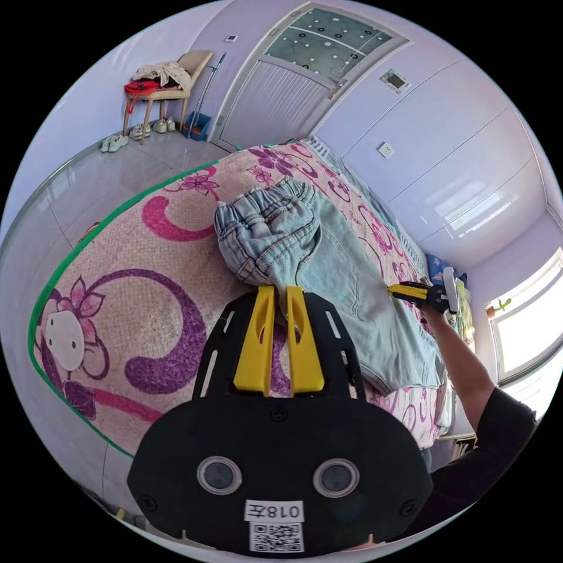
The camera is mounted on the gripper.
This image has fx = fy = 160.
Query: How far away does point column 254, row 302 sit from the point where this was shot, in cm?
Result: 10.5
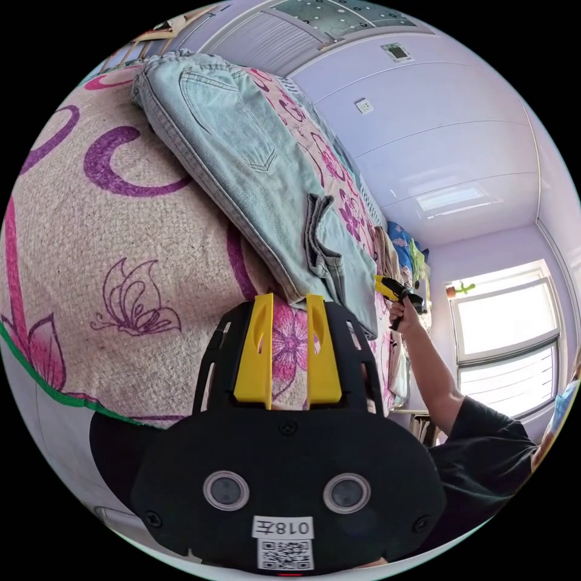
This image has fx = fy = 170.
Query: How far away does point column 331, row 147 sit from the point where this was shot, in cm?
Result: 71.7
